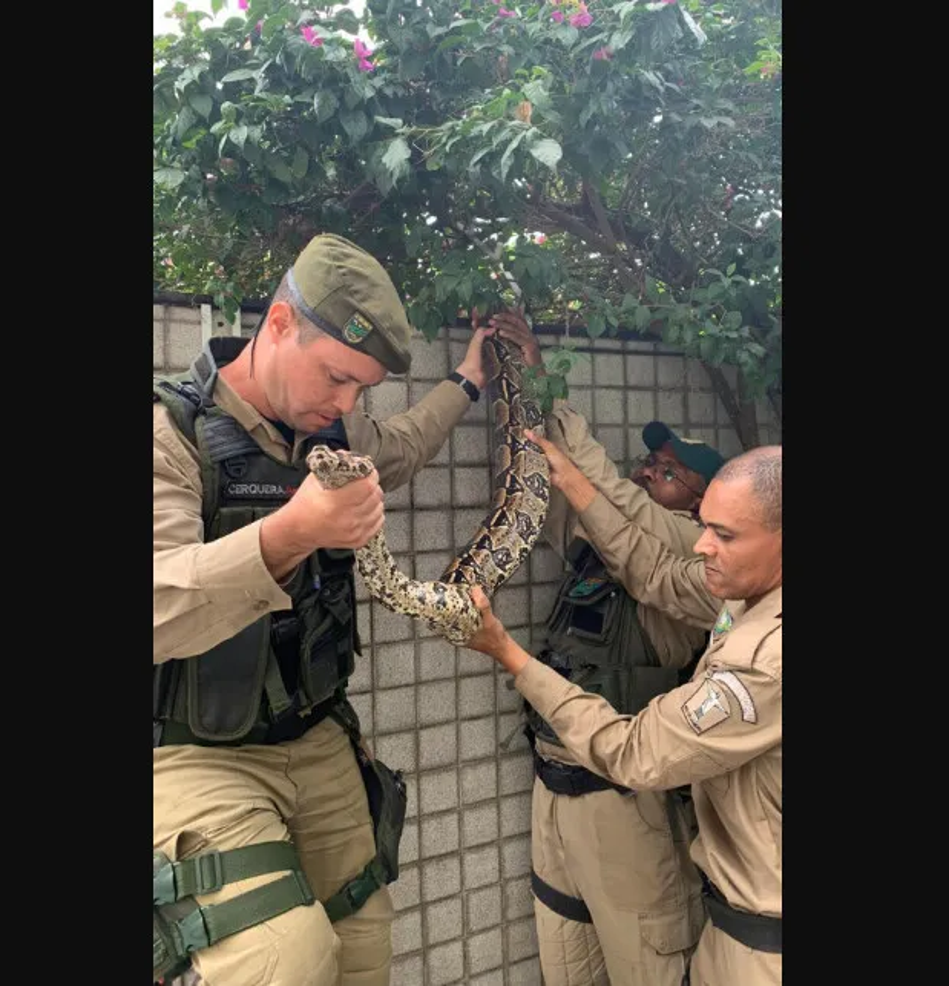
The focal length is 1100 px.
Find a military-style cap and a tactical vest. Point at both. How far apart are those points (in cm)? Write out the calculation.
Military-style cap: at (351, 299), depth ≈ 149.4 cm
Tactical vest: at (273, 644), depth ≈ 154.6 cm
Offset in the image plane ≈ 49.1 cm
Depth offset = 154.6 − 149.4 = 5.2 cm
Straight-line distance = √(offset in the image plane² + depth offset²) = √(49.1² + 5.2²) = 49.4 cm
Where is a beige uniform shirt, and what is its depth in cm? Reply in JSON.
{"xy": [690, 716], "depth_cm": 157.6}
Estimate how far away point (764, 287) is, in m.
1.756
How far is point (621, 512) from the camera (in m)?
1.989
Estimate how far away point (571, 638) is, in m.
2.077
